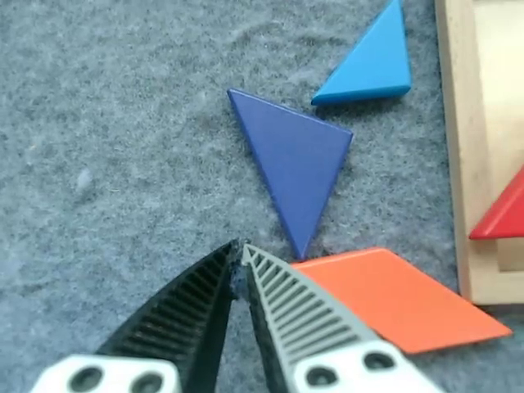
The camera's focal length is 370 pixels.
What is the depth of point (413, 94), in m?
0.135
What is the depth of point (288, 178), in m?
0.126
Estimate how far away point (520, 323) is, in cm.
12.6
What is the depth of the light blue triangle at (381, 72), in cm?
12.5
